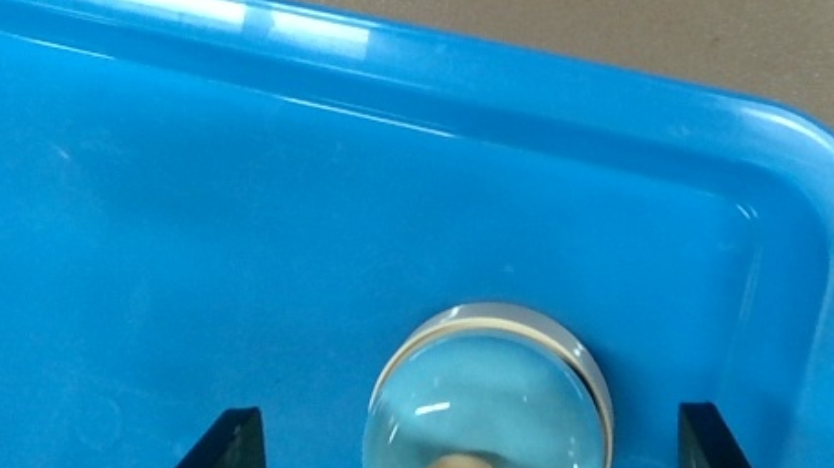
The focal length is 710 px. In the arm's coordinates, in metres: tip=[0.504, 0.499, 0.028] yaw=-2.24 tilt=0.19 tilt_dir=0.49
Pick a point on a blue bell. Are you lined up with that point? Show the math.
Blue bell: pixel (487, 461)
Spot straight below the gripper: (471, 417)
Gap right in the image ≈ 0.006 m
Gap up in the image ≈ -0.004 m
Image right, in the arm's axes = (cos(yaw), sin(yaw)) = (cos(-2.24), sin(-2.24)) = (-0.620, -0.784)
Image up, in the arm's axes = (-sin(yaw), cos(yaw)) = (0.784, -0.620)
Move = gap right × image right + gap up × image up = 0.006 × (-0.620, -0.784) + (-0.004) × (0.784, -0.620) = (-0.007, -0.002) m
Goal = tip + move = (0.504, 0.499) + (-0.007, -0.002) = (0.497, 0.497) m
Distance to move = √((-0.007)² + (-0.002)²) = 0.007 m
Lined up (within 0.02 m)? 0.007 < 0.02, so yes
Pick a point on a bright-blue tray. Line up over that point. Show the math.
Bright-blue tray: pixel (476, 175)
Spot straight below the gripper: (471, 417)
Gap right in the image ≈ -0.004 m
Gap up in the image ≈ 0.055 m
Image right, in the arm's axes = (cos(yaw), sin(yaw)) = (cos(-2.24), sin(-2.24)) = (-0.620, -0.784)
Image up, in the arm's axes = (-sin(yaw), cos(yaw)) = (0.784, -0.620)
Move = gap right × image right + gap up × image up = -0.004 × (-0.620, -0.784) + 0.055 × (0.784, -0.620) = (0.046, -0.031) m
Goal = tip + move = (0.504, 0.499) + (0.046, -0.031) = (0.550, 0.468) m
Distance to move = √(0.046² + (-0.031)²) = 0.055 m
Lined up already (within 0.02 m)? 0.055 ≥ 0.02, so no
